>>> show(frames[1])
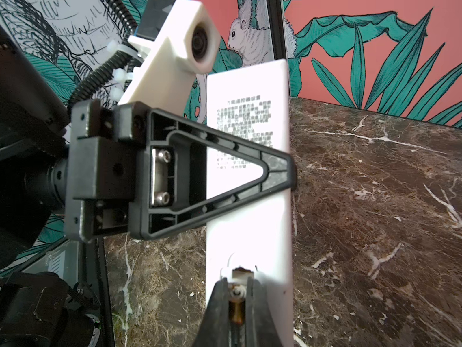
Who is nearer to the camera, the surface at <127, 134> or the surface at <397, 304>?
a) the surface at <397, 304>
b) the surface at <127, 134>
b)
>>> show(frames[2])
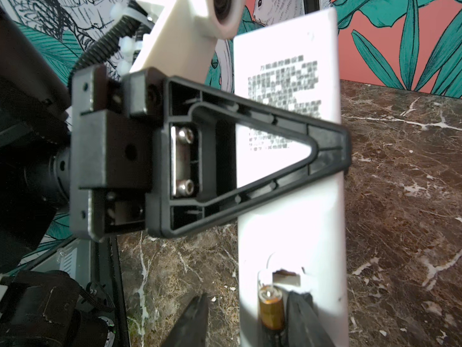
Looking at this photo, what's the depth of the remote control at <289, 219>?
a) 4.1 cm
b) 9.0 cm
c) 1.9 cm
b)
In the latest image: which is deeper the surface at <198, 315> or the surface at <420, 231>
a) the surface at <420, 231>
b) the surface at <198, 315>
a)
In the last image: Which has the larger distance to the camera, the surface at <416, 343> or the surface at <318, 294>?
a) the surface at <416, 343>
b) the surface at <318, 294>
a)
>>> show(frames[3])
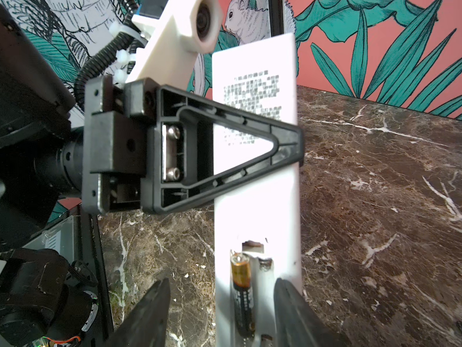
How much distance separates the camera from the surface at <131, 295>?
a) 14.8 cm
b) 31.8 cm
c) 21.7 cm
b)
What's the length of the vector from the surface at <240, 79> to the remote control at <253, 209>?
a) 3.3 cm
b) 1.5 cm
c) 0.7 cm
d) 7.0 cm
d)
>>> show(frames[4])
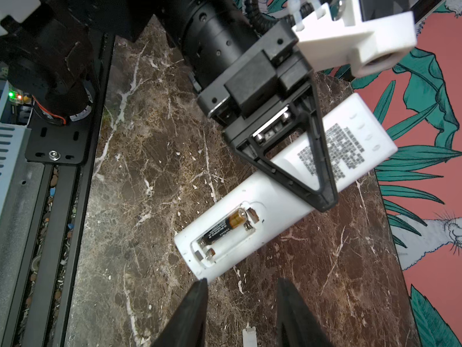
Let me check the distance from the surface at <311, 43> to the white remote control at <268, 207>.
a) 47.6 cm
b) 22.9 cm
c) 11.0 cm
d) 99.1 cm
c)
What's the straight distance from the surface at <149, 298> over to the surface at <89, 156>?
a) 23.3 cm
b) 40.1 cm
a)
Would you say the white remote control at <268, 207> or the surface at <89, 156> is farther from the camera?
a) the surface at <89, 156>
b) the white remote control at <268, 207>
a)
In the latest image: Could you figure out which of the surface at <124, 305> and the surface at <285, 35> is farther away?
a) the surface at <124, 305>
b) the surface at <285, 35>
a)
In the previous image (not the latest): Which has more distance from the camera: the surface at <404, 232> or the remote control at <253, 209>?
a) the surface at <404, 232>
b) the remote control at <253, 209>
a)
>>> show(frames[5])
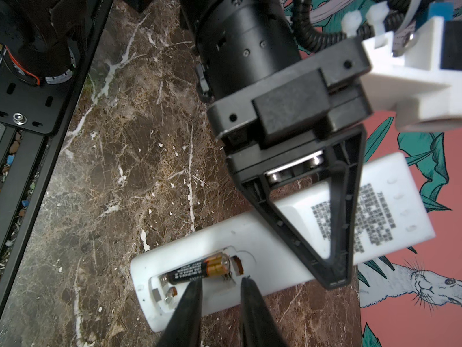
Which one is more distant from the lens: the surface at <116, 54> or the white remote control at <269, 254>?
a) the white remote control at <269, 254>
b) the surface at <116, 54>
b)
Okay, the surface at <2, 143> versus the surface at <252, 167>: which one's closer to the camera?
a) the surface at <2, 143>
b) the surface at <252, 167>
b)
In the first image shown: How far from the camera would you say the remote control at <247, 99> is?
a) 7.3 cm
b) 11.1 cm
b)
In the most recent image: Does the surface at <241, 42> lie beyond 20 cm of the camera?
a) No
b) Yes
a)
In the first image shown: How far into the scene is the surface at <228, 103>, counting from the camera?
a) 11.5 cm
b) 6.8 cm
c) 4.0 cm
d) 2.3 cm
a)
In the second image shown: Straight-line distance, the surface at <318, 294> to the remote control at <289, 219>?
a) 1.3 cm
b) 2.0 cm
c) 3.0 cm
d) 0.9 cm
c)
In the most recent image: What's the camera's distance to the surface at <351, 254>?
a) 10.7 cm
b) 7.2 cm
a)
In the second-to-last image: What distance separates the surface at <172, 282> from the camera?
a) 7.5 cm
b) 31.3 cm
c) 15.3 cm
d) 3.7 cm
b)
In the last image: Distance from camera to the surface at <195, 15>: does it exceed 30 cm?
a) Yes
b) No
b)
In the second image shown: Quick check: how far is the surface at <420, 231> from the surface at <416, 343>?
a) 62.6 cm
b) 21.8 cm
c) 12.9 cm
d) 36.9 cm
c)
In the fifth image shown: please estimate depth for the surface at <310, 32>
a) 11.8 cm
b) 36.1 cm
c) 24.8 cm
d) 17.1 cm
a)
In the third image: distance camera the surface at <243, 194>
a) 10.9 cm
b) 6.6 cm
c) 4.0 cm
a)
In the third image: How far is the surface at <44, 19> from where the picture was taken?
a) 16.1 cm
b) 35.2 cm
b)
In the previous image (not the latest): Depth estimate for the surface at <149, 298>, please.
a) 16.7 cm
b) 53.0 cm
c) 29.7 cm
c)
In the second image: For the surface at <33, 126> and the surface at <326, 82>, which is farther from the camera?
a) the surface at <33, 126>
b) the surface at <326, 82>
a)
